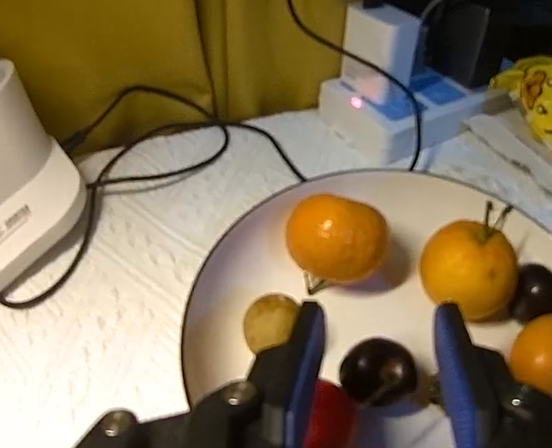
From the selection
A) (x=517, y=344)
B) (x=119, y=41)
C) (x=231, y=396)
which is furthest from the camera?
(x=119, y=41)

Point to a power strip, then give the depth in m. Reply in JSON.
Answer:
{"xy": [400, 113], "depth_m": 0.246}

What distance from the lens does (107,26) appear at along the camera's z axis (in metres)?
0.208

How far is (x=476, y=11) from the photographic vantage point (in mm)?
232

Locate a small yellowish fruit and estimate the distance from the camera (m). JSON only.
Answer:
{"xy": [271, 321], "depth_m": 0.149}

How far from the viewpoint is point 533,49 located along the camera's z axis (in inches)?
9.94

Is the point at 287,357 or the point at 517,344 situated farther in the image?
the point at 517,344

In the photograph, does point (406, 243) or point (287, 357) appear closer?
point (287, 357)

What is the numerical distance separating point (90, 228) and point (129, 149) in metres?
0.070

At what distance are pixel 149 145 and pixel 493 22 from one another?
24.5 centimetres

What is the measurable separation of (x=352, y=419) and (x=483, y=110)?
0.797 ft

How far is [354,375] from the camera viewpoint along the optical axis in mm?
132

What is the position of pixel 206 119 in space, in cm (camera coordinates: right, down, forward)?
(-5.0, -7.1, 28.2)

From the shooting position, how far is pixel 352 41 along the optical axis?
0.244 m

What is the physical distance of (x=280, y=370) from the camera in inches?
3.64

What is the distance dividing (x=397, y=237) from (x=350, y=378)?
0.086 metres

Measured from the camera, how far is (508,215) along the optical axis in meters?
0.185

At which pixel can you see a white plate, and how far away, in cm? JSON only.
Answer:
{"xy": [216, 317], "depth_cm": 15.7}

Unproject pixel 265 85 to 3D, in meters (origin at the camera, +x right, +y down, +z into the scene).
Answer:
(-0.010, -0.094, 0.276)

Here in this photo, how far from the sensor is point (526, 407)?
65 millimetres
